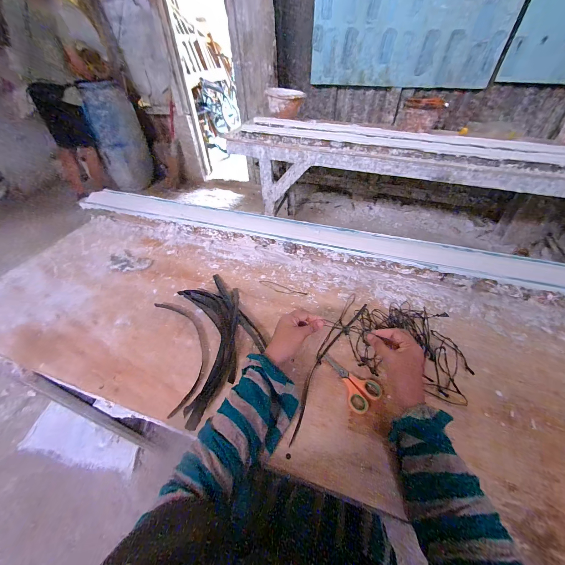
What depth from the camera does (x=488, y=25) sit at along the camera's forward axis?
1306mm

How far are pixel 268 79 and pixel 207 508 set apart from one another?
225.7 centimetres

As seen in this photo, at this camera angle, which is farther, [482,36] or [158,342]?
[482,36]

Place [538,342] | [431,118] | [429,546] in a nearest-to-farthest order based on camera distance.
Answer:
[429,546], [538,342], [431,118]

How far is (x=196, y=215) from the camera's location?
29.19 inches

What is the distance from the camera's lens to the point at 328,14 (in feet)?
5.171

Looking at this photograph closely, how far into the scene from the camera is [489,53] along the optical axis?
149.2cm

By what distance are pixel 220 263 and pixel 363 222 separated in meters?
1.943

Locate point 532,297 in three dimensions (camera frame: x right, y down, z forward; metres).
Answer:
(0.573, 0.034, 0.565)

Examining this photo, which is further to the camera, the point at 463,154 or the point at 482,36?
the point at 482,36

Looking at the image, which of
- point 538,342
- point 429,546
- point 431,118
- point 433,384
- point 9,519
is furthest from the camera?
point 431,118

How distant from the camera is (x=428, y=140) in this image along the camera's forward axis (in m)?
1.179

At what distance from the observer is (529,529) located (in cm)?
32.9

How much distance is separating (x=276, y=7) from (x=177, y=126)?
131.8cm

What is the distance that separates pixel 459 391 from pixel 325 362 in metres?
0.240

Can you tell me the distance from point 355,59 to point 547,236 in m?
1.770

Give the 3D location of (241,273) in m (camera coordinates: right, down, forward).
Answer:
(-0.109, -0.023, 0.654)

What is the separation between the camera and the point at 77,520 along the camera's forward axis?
0.942m

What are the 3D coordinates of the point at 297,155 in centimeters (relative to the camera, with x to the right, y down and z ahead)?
(8.0, -69.9, 134.6)

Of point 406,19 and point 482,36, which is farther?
point 406,19

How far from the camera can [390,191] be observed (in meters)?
2.148

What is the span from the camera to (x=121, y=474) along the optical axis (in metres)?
0.985

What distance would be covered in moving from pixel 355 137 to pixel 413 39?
90.8 centimetres
